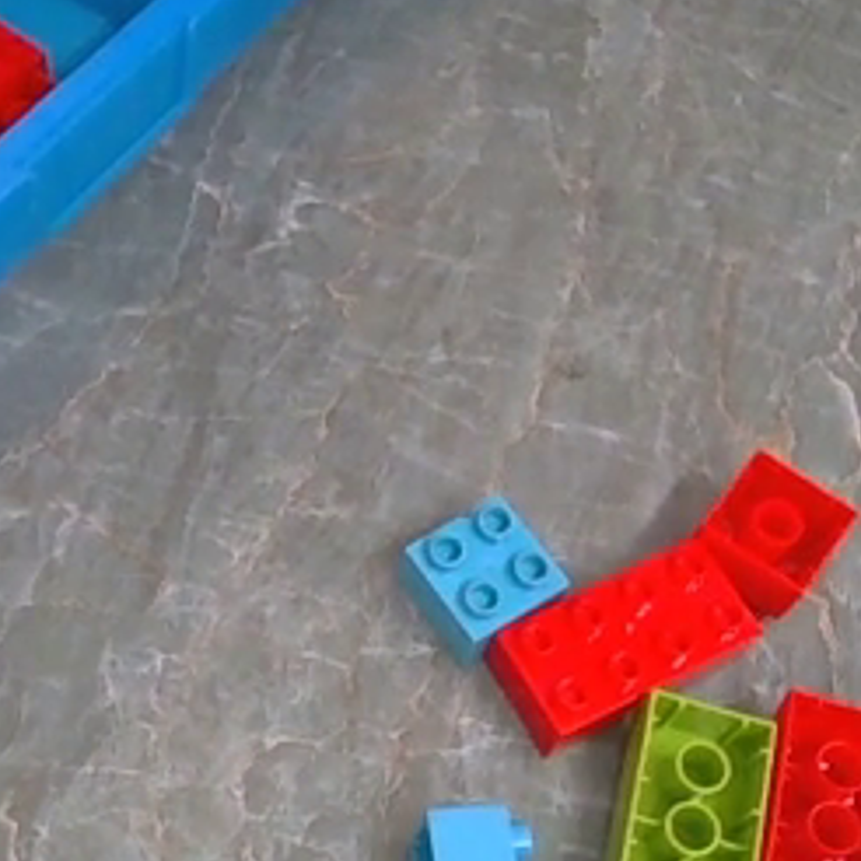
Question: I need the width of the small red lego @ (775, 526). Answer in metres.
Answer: 0.031

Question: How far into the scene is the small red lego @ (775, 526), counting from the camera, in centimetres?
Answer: 37.2

